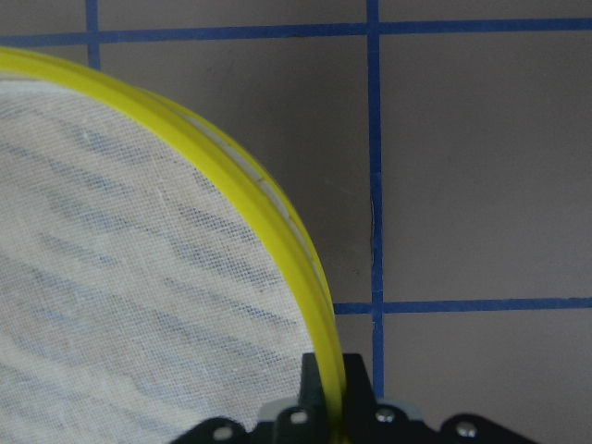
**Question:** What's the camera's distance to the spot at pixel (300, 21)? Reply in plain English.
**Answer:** 0.359 m.

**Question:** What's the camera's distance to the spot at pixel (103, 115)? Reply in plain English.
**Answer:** Depth: 0.153 m.

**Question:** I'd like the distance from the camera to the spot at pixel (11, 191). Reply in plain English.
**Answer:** I'd estimate 0.163 m.

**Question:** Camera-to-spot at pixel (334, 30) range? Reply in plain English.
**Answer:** The spot at pixel (334, 30) sits about 0.359 m away.

